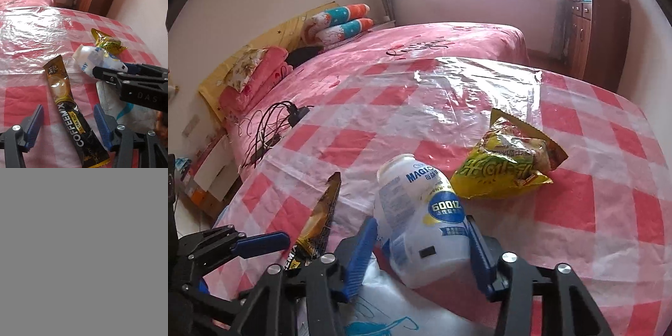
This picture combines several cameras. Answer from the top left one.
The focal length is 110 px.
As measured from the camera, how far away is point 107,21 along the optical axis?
38.7 centimetres

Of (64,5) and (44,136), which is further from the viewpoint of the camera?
(64,5)

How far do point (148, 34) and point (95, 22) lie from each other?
0.754 m

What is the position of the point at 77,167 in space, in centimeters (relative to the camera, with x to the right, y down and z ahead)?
(-0.3, 9.5, 9.7)

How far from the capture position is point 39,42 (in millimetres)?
190

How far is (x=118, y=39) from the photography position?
0.314 metres

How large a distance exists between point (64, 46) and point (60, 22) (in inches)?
4.44

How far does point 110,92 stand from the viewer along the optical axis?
153 mm

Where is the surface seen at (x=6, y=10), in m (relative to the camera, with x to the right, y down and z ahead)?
(-0.262, -0.258, 0.241)

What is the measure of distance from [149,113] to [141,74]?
6.7 centimetres

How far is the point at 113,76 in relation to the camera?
133 mm

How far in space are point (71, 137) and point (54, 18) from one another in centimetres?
31.0

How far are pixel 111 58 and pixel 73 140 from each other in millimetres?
132

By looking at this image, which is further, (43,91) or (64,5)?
(64,5)

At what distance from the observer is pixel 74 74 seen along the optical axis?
17.2cm

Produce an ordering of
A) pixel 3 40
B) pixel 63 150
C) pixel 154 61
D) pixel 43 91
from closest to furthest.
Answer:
pixel 63 150
pixel 43 91
pixel 3 40
pixel 154 61

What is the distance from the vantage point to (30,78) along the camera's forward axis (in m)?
0.140

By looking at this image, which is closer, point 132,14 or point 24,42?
point 24,42

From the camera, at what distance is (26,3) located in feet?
1.704

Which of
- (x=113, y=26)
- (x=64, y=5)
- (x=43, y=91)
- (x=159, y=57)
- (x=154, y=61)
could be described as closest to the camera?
(x=43, y=91)

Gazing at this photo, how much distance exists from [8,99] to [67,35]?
0.188 meters

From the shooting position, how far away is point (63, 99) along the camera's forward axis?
0.412 feet

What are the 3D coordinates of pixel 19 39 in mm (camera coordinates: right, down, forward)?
(-129, -89, 178)
